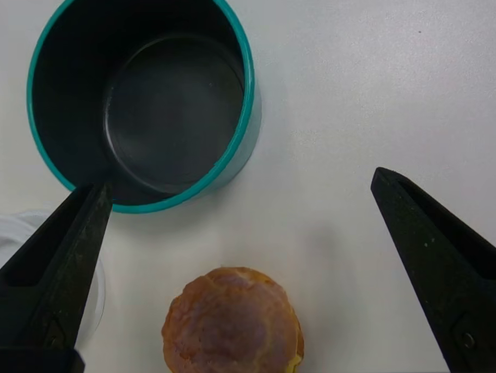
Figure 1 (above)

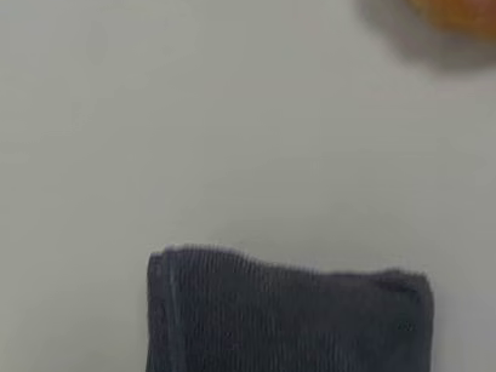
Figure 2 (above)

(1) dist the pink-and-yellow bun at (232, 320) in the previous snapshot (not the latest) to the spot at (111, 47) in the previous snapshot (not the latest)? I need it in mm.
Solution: Around 172 mm
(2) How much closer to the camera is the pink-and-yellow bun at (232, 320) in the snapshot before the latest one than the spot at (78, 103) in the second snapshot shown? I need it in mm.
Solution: 132 mm
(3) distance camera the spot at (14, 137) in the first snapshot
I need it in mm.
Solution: Around 253 mm
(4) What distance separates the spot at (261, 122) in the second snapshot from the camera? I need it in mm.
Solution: Around 276 mm
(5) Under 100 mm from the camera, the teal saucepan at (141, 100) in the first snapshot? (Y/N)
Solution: N
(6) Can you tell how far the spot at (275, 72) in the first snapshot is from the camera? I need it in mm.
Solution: Around 214 mm
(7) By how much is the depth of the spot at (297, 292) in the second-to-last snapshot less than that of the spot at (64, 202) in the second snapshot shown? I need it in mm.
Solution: 89 mm
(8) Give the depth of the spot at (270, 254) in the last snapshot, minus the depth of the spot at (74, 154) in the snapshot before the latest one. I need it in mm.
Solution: 83 mm
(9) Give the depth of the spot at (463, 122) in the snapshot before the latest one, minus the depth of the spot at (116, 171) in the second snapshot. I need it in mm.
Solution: -97 mm
